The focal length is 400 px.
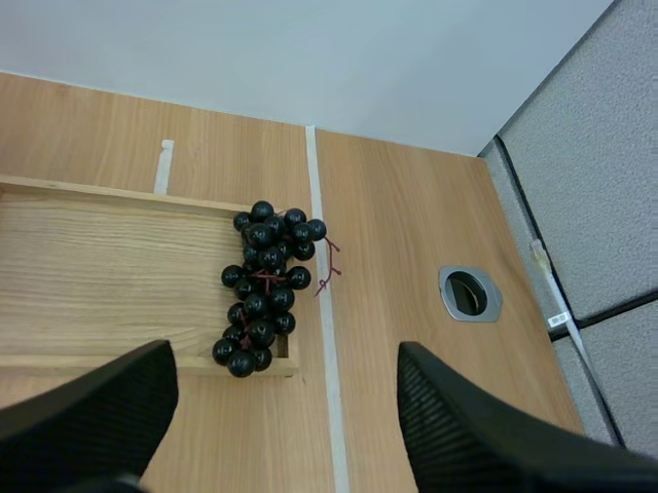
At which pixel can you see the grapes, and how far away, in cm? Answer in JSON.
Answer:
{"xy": [262, 288], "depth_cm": 33.8}

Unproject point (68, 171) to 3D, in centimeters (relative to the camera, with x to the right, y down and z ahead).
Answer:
(-25.1, -7.5, 37.7)

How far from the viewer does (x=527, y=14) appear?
0.408 meters

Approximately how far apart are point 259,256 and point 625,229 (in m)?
0.364

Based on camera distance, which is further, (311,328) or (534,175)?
(534,175)

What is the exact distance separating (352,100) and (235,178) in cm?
17.1

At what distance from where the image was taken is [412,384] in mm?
98

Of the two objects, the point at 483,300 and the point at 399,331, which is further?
the point at 483,300

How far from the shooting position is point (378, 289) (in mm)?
423

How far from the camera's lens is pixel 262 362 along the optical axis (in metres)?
0.307

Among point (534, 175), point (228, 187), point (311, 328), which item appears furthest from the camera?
point (534, 175)

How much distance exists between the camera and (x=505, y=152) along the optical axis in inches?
22.23

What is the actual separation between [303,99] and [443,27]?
0.170m

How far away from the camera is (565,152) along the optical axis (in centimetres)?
46.4

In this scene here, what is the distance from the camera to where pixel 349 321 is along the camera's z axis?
0.393 metres

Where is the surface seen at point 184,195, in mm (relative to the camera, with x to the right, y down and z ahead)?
(-150, -55, 404)

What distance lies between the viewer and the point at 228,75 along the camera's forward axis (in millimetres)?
438

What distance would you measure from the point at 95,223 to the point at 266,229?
0.521ft
